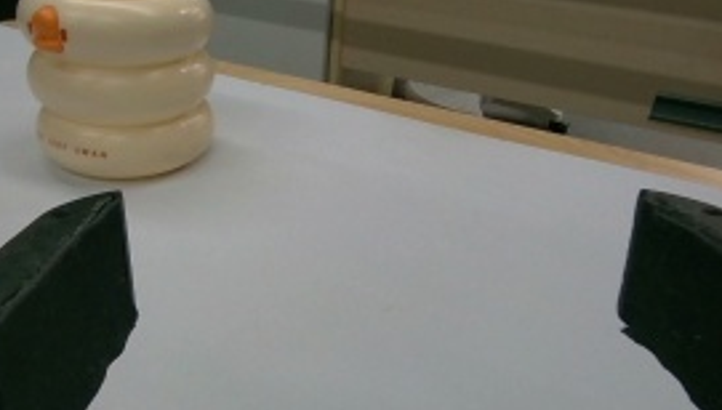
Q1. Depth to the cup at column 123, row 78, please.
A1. 28.6 centimeters

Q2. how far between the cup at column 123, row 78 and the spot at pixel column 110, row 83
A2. 0.7 centimeters

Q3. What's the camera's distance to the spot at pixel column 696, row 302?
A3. 8.5 centimeters

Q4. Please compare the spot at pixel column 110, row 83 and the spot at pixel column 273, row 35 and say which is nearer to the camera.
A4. the spot at pixel column 110, row 83

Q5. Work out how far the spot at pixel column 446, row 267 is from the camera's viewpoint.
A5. 27.8 centimeters

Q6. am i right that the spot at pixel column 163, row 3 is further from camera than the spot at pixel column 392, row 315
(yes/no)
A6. yes

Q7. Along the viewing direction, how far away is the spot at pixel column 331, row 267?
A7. 26.8 centimeters

